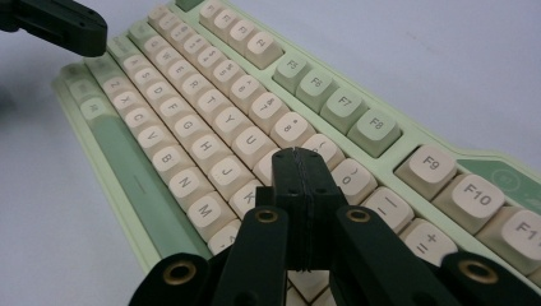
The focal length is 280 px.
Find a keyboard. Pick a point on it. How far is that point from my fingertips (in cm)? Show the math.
Where the fingertips would meet: at (291, 169), depth ≈ 11.2 cm
Keyboard: at (203, 93), depth ≈ 16.2 cm
Forward = object depth - fingertip depth = 16.2 - 11.2 = 5.0 cm
Right of the fingertips ≈ -4.8 cm
Down from the fingertips ≈ -4.1 cm
Distance = √(forward² + right² + down²) = √(5.0² + (-4.8)² + (-4.1)²) = 8.1 cm
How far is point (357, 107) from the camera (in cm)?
13.1
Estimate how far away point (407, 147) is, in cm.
12.7
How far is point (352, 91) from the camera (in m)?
0.141
